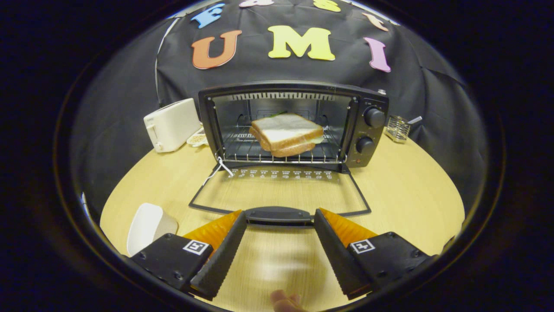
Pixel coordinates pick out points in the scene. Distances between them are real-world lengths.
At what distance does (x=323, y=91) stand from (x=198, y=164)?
0.34 metres

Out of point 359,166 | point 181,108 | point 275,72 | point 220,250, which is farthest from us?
point 275,72

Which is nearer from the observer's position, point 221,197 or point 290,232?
point 290,232

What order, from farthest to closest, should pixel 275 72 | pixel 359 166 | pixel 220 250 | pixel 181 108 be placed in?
pixel 275 72 → pixel 181 108 → pixel 359 166 → pixel 220 250

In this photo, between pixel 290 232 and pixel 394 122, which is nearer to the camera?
pixel 290 232

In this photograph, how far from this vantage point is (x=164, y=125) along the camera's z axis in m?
0.32

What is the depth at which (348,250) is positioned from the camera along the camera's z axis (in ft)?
0.22

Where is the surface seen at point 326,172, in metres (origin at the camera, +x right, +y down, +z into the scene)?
(0.099, 0.026, 0.296)

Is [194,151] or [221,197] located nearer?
[221,197]

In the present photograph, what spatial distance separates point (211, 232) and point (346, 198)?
226 mm

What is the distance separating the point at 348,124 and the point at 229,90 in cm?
20.2

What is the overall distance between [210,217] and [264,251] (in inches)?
4.28

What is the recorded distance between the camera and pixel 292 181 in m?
0.27

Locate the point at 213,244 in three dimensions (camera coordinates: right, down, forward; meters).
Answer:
(-0.049, 0.070, 0.079)

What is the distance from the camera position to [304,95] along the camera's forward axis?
189 mm

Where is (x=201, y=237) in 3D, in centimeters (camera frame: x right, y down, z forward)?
(-6.1, 6.8, 8.3)

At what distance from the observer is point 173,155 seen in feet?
1.21

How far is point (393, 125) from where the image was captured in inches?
16.84

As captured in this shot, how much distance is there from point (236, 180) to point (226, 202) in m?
0.06

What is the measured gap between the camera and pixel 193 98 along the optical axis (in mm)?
626

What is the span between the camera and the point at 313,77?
576 millimetres

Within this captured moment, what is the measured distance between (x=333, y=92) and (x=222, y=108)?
0.19 meters

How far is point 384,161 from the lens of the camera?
31.8cm
